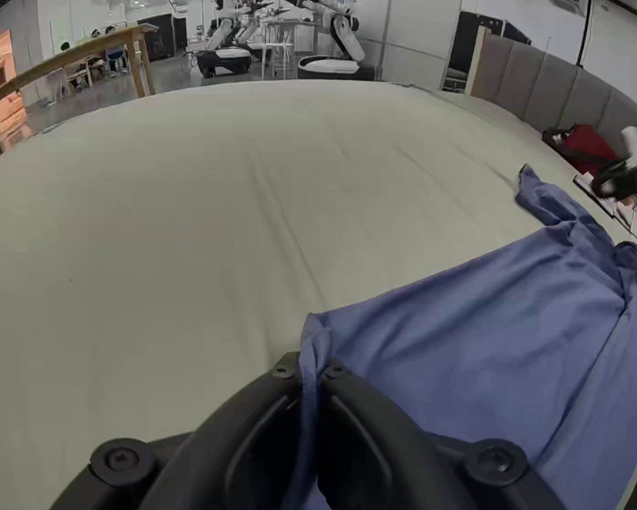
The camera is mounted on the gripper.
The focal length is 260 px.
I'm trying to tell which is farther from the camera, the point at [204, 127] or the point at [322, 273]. the point at [204, 127]
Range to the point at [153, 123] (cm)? 41.2 cm
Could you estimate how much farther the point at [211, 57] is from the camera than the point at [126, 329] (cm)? 227.0 cm
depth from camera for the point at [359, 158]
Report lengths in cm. 33.7 cm
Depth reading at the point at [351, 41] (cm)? 184.6 cm
